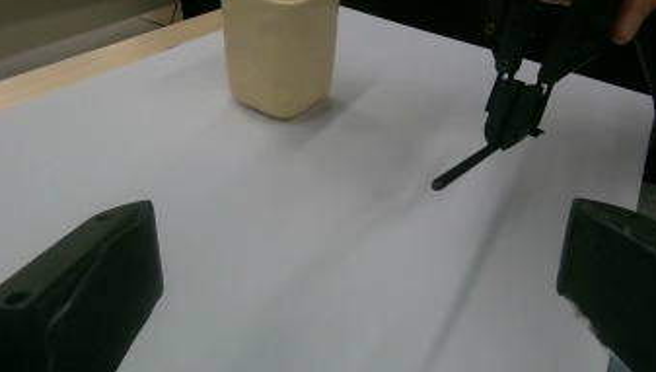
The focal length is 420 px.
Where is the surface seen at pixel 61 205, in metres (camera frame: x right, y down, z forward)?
(-0.188, 0.014, 0.290)

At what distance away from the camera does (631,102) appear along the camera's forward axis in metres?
0.485

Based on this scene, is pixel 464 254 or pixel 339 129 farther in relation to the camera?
pixel 339 129

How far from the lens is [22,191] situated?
0.973ft

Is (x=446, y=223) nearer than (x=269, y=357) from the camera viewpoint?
No

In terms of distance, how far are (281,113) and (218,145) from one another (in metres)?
0.065

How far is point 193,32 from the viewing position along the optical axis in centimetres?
58.5

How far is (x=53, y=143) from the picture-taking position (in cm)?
34.3

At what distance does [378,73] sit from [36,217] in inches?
14.27

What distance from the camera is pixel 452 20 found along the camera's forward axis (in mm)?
844

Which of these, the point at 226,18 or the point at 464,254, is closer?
the point at 464,254

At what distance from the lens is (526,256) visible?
0.968 ft

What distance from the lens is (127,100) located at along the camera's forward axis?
399 millimetres

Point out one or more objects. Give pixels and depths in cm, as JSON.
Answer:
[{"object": "cream cup", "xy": [281, 39], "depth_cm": 33.9}]

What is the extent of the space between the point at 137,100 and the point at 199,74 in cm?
7.5

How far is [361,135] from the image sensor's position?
1.269 feet

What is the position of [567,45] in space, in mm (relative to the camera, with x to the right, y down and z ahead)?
(126, -74, 224)

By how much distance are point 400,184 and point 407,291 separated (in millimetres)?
103
